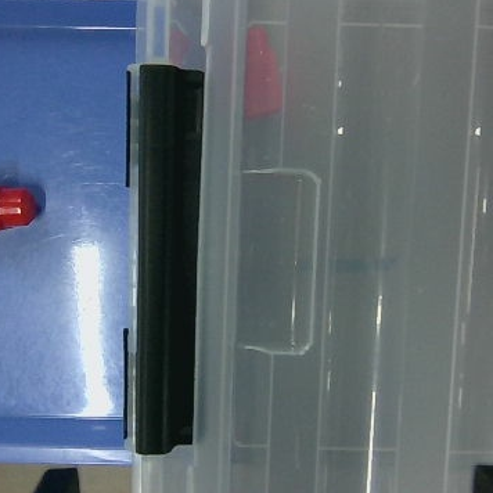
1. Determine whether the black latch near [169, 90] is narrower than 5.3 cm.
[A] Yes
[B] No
[A]
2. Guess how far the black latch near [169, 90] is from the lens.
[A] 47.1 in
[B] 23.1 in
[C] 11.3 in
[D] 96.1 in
[C]
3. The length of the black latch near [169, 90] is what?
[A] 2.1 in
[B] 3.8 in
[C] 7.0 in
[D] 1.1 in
[C]
